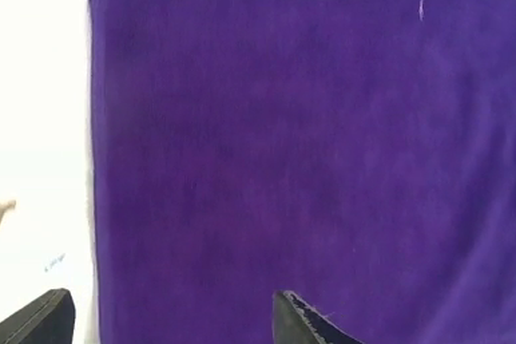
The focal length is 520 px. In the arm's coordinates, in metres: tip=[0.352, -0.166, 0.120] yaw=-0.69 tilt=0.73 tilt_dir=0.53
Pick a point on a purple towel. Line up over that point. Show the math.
Purple towel: at (334, 70)
Spot straight below the gripper: (114, 231)
Error right in the picture: about 0.115 m
Error up in the picture: about 0.078 m
Picture right, in the arm's axes = (cos(yaw), sin(yaw)) = (cos(-0.69), sin(-0.69)) = (0.771, -0.637)
Picture up, in the arm's axes = (-sin(yaw), cos(yaw)) = (0.637, 0.771)
Move = error right * picture right + error up * picture up = 0.115 * (0.771, -0.637) + 0.078 * (0.637, 0.771) = (0.138, -0.013) m
New position = tip + move = (0.352, -0.166) + (0.138, -0.013) = (0.490, -0.179) m
Length of the move = sqrt(0.138^2 + (-0.013)^2) = 0.139 m
Lined up before moving (within 0.02 m)? 0.139 >= 0.02, so no
